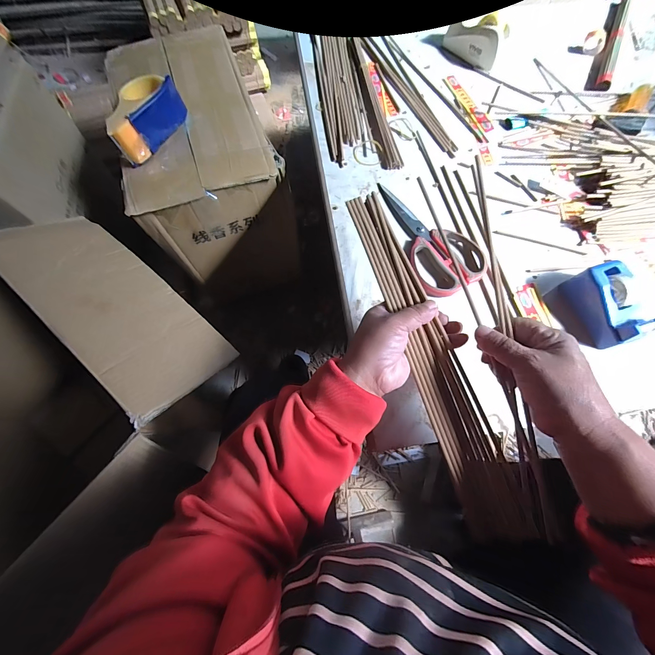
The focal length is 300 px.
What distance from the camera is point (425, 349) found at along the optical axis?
301 mm

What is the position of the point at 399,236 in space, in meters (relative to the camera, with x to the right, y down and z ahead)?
(0.106, -0.134, 0.447)

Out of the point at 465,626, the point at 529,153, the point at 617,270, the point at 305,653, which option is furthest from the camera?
the point at 529,153

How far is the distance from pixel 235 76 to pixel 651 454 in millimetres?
815

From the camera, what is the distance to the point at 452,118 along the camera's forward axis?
520mm

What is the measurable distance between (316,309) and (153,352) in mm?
497

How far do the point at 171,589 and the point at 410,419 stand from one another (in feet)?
0.864

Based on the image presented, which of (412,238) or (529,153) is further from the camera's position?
(529,153)

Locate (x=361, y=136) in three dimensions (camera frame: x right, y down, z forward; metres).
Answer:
(0.056, -0.316, 0.502)

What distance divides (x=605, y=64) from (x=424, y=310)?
670mm

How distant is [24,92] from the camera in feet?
1.838

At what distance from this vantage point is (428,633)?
0.169 metres

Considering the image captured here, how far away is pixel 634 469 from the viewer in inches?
8.13

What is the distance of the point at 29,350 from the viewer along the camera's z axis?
0.680 meters

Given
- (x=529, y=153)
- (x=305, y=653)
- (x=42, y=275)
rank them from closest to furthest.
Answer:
(x=305, y=653), (x=42, y=275), (x=529, y=153)

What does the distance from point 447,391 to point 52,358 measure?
901 mm

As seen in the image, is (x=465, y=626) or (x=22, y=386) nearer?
(x=465, y=626)

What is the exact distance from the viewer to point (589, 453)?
0.732 ft

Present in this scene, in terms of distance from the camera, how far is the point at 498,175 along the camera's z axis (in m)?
0.481

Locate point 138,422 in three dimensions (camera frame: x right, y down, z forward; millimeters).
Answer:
(-228, 114, 365)

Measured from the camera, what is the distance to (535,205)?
1.511ft

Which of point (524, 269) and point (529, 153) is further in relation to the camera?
point (529, 153)

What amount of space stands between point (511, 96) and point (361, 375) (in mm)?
598
